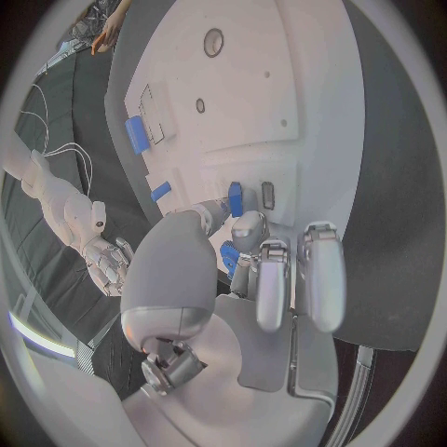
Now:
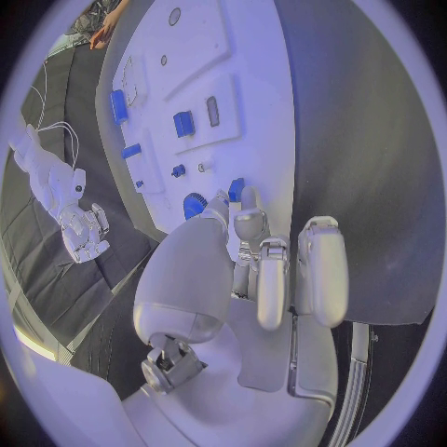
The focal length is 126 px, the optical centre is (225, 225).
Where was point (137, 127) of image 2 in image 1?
[162, 160]
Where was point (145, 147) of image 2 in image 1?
[176, 186]
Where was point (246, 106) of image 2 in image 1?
[303, 198]
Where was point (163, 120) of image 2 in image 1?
[199, 170]
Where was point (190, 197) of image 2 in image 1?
[230, 247]
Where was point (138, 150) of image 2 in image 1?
[168, 189]
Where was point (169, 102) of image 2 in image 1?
[209, 155]
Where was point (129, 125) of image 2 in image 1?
[152, 153]
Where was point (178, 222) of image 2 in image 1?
hidden
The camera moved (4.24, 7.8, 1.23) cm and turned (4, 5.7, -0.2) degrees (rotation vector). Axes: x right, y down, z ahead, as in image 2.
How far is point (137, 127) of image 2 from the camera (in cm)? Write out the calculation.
Match in image 1: (162, 160)
Lens distortion: too large to triangulate
Depth by eye ≈ 19.7 cm
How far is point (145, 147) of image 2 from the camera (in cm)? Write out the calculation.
Match in image 1: (176, 186)
Lens distortion: too large to triangulate
Depth by eye ≈ 19.2 cm
